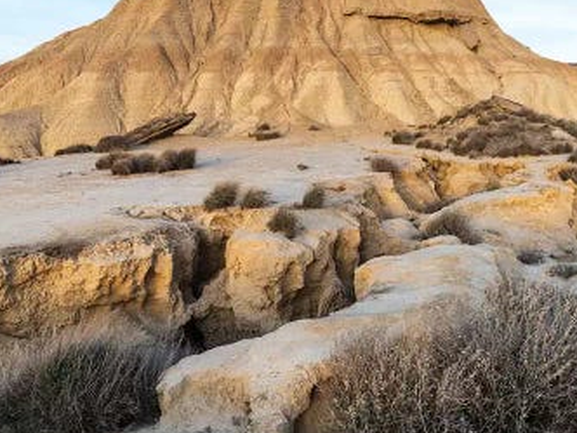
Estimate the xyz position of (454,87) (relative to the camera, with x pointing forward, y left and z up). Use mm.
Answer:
(22727, -6903, 5353)

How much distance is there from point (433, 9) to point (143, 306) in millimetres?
22992

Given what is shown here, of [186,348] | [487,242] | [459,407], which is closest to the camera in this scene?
[459,407]

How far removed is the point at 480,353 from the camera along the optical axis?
317 cm

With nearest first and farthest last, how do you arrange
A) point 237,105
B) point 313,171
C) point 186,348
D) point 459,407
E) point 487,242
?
point 459,407, point 186,348, point 487,242, point 313,171, point 237,105

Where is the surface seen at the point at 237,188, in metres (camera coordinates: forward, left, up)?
(8.41, 0.65, 0.43)

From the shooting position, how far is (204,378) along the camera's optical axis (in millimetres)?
3796

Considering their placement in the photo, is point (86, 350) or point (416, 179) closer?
point (86, 350)

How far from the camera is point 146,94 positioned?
2254cm

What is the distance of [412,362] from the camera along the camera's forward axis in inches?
131

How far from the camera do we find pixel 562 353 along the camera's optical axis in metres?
3.05

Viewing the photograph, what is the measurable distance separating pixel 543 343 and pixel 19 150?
20.2 metres

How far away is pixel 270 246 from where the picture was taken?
6.37 meters

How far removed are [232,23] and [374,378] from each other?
2398 cm

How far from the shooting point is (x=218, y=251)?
23.6 ft

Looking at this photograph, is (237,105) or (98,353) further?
(237,105)

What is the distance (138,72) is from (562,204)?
60.1ft

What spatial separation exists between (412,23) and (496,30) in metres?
5.13

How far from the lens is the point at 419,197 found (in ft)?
37.4

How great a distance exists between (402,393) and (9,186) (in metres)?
8.58

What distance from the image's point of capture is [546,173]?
11.6 metres

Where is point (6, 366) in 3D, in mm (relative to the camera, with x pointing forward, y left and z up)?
(4544, 1814, -952)

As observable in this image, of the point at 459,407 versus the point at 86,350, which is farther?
the point at 86,350
